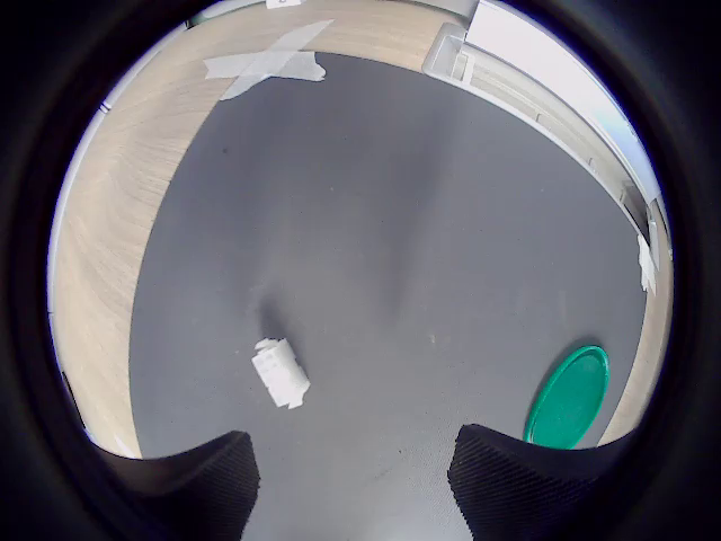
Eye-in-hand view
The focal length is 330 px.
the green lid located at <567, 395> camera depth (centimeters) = 14
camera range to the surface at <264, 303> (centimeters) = 14
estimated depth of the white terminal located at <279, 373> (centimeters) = 12
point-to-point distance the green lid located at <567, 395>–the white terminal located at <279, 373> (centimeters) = 16
